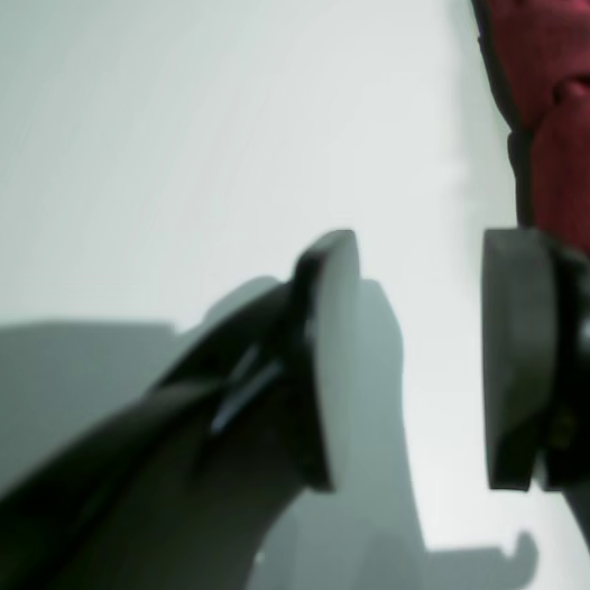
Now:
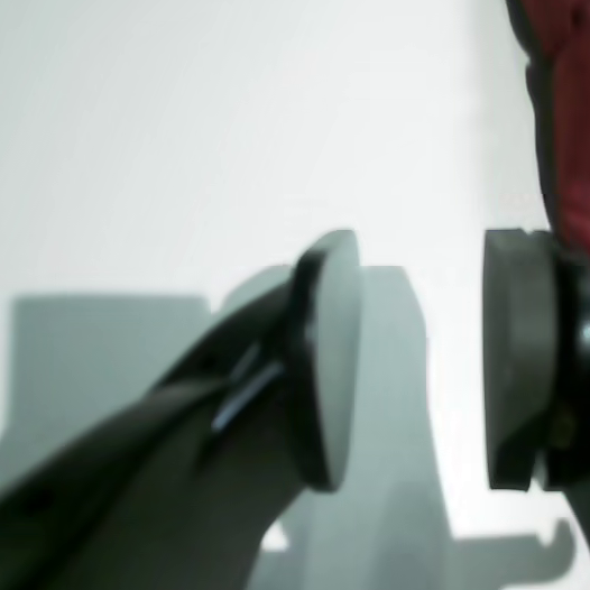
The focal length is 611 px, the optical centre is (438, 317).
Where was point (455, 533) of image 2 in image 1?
[428, 546]
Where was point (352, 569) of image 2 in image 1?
[330, 581]
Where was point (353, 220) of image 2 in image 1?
hidden
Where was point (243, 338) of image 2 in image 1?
on the gripper
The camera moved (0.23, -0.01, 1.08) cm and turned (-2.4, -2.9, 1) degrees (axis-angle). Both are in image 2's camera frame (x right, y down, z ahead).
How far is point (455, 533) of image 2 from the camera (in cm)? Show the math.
Same point in image 1: (428, 546)
Lens distortion: small
Corrected for the turn = (428, 546) rotated by (2.4, 2.9, -1) degrees = (463, 517)
Shift in y = 517 - 533 = -16 px
Pixels from centre = 517 - 317 = 200 px
Depth = (focal length × move down - pixels from centre × move ahead) / shift = (611 × (-0.01) - 200 × 1.08) / (-16) = (-6.11 - 216) / (-16) = -222.11 / (-16) = 13.9 cm
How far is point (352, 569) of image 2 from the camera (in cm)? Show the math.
Same point in image 1: (330, 581)
Lens distortion: small
Corrected for the turn = (330, 581) rotated by (2.4, 2.9, -1) degrees = (367, 551)
Shift in y = 551 - 569 = -18 px
Pixels from centre = 551 - 317 = 234 px
Depth = (focal length × move down - pixels from centre × move ahead) / shift = (611 × (-0.01) - 234 × 1.08) / (-18) = (-6.11 - 252.72) / (-18) = -258.83 / (-18) = 14.4 cm
